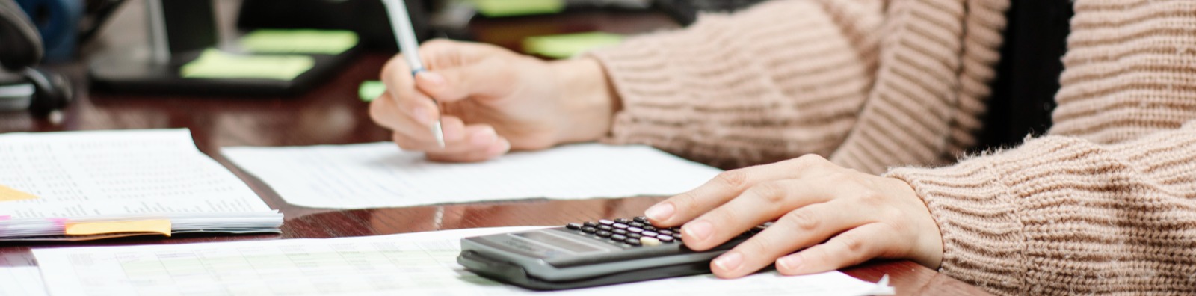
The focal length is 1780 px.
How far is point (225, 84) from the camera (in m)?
1.300
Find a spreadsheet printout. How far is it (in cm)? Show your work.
Pixel: (466, 182)
Edge pixels: (232, 160), (720, 171)
Size in pixels = sqrt((720 - 232)**2 + (171 - 160)**2) = 488 px
Actual size ~ 27.0 cm
Depth = focal length * actual size / size in pixels = 1780 * 27.0 / 488 = 98.5 cm
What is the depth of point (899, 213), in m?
0.779
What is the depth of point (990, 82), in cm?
110.3
